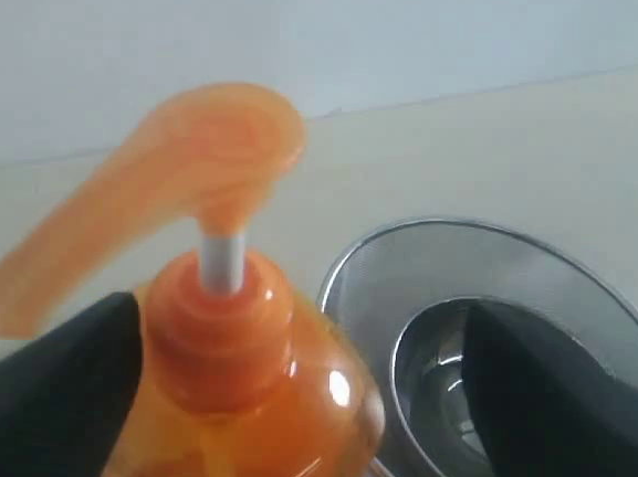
Q: How far away from the viewer does point (441, 297) sit?
A) 37.3 centimetres
B) 23.1 centimetres
A: A
Q: Report the depth value at point (187, 98).
A) 51.4 centimetres
B) 32.4 centimetres
A: A
Q: As seen in the photo, which lies farther from the camera: point (113, 410) or point (33, 432)?
A) point (113, 410)
B) point (33, 432)
A: A
